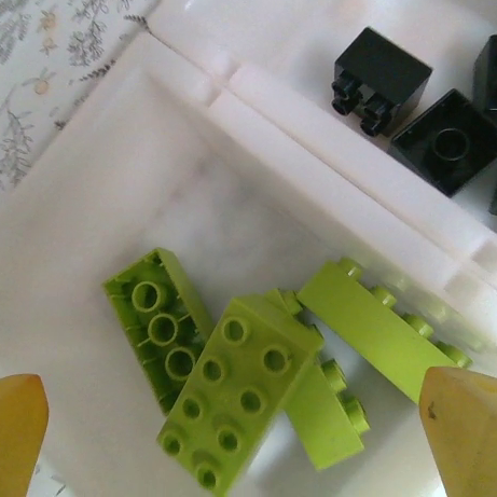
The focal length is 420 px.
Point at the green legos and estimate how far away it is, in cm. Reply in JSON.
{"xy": [237, 400], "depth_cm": 13.5}
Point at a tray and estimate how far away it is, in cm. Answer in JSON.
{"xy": [350, 195], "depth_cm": 11.3}
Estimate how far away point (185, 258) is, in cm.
20.3
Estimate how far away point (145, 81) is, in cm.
14.0
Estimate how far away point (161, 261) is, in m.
0.188
